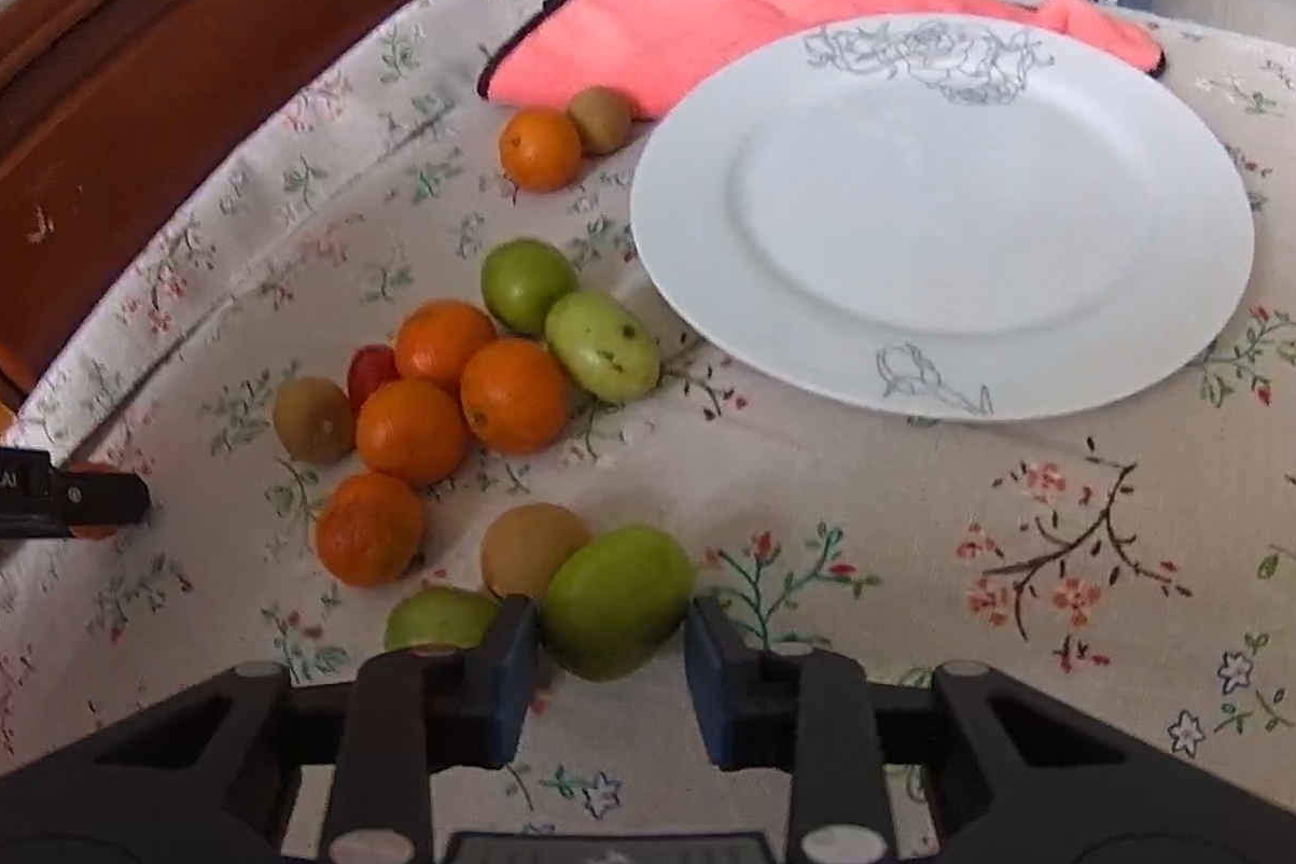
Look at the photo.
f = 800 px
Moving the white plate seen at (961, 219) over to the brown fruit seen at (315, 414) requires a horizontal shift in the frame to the left.
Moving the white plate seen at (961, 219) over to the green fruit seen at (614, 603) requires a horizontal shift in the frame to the left.
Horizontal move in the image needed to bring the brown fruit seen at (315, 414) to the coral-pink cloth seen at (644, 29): right.
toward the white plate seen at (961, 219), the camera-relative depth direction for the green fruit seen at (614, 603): farther
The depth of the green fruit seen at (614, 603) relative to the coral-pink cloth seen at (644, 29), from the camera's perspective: closer.
